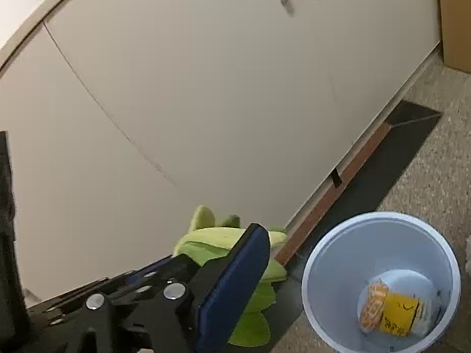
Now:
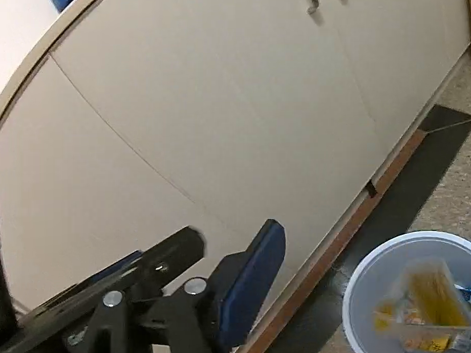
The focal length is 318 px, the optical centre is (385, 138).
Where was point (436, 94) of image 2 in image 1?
[403, 90]
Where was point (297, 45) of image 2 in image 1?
[269, 32]
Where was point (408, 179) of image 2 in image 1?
[372, 170]
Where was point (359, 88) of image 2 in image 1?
[326, 77]
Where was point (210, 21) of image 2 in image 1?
[191, 4]
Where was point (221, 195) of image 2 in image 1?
[190, 171]
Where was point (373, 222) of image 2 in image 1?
[337, 211]
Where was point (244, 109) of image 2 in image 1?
[217, 89]
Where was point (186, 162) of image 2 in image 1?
[159, 136]
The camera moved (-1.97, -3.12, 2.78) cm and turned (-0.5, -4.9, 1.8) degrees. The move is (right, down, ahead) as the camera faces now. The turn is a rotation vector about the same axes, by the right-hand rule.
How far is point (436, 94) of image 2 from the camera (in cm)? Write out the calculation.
In image 1: (403, 90)
Lens distortion: small
With the camera's turn undone = (403, 90) rotated by (0.5, 4.9, -1.8) degrees = (429, 86)
Parallax in y = 86 - 94 = -8 px, too small to triangulate
Depth: about 100.1 cm
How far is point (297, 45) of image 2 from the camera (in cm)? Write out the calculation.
In image 1: (269, 32)
Lens distortion: too large to triangulate
Depth: about 49.1 cm
